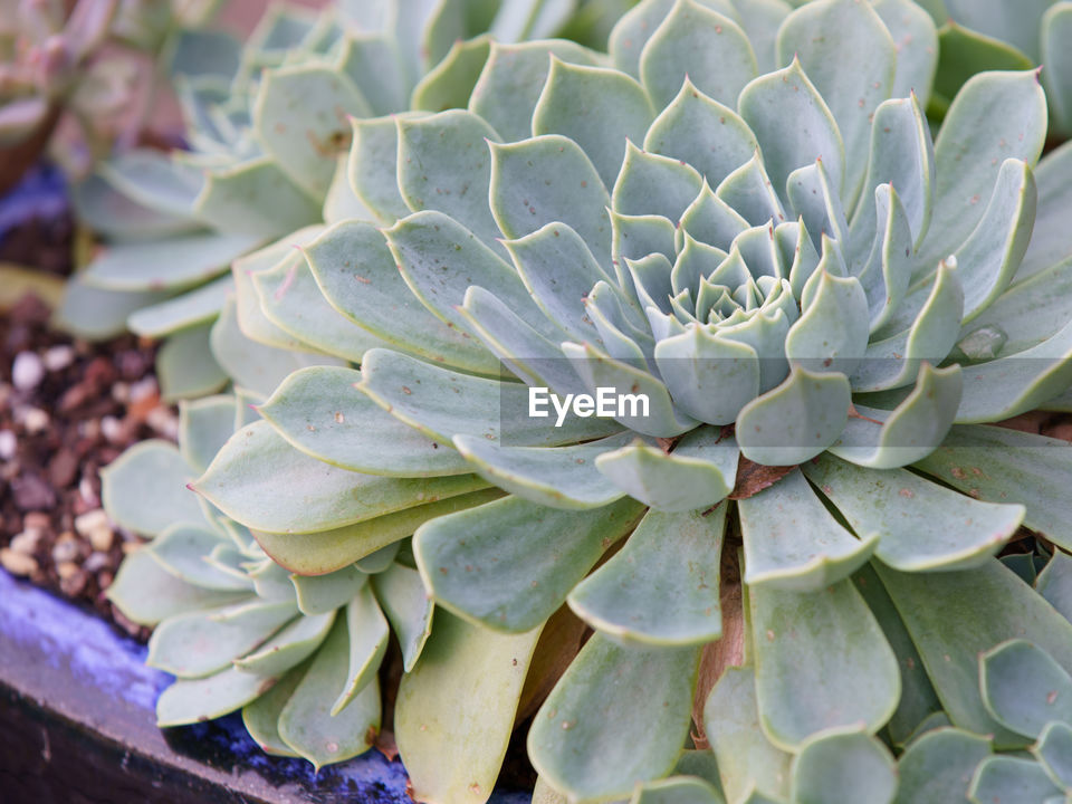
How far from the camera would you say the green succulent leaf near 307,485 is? Estimated at 21.9 centimetres.
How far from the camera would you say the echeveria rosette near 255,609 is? Estimated at 23.1 centimetres.
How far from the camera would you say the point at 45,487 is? Estimated at 28.0 centimetres.
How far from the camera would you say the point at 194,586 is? Estimated at 24.7 centimetres.
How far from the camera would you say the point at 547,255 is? Estimated at 21.7 centimetres.
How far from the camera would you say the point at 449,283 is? Estimated at 21.8 centimetres.
